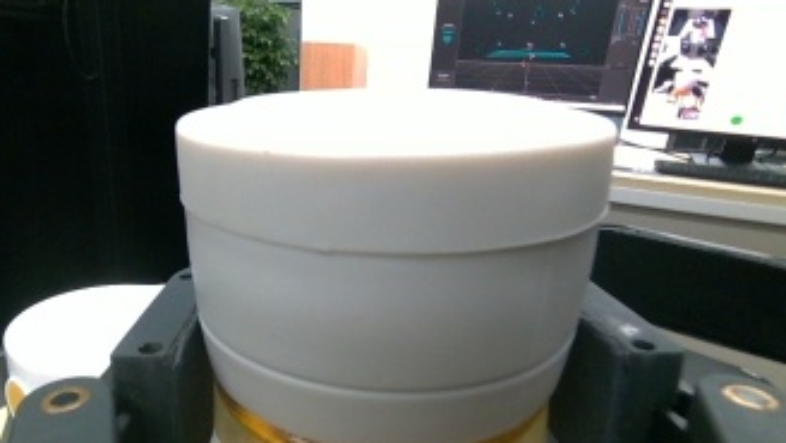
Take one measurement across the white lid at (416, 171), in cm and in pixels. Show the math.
Real size: about 5.0 cm
Edge pixels: (188, 171), (605, 171)
Size in the image = 605 - 188 = 417 px
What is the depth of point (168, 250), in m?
1.570
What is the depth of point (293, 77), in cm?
401.1
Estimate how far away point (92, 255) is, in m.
1.615
